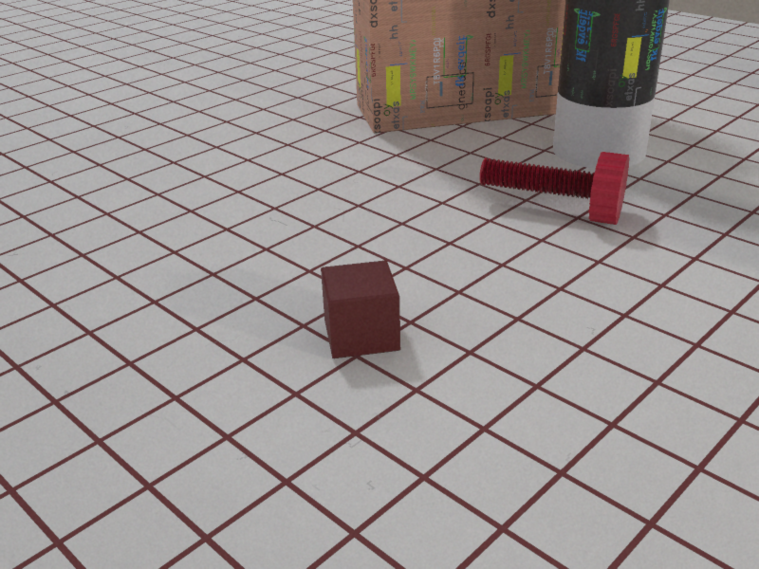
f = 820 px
Q: Ignore everything else; how wide is the cube located at (360, 309) in metres?
A: Roughly 0.03 m
